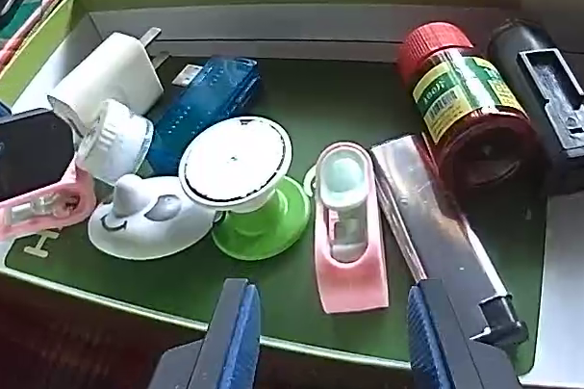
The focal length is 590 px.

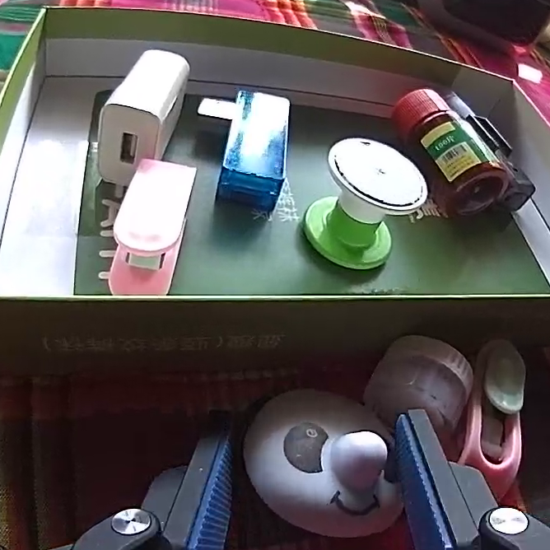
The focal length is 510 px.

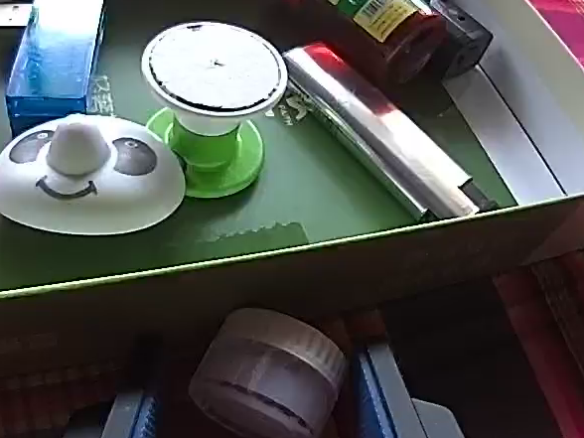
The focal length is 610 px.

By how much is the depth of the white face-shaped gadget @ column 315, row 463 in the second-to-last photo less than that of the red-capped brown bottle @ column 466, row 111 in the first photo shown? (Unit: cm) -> 4.9 centimetres.
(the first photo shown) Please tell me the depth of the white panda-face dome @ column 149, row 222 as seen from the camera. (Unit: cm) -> 17.4 centimetres.
